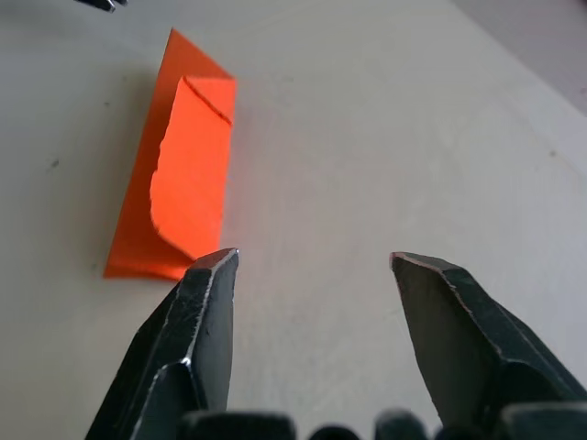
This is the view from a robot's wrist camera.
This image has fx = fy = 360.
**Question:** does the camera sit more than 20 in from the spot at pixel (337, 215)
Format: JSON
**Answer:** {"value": false}

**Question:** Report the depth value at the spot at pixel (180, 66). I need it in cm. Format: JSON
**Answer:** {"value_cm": 17.9}

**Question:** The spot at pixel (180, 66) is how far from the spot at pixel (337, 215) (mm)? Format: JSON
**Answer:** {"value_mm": 110}

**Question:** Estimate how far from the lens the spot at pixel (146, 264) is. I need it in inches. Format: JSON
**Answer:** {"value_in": 5.7}

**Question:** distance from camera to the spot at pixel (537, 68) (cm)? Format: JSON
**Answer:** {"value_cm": 27.5}

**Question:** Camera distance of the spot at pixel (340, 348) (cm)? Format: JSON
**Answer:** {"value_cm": 15.2}

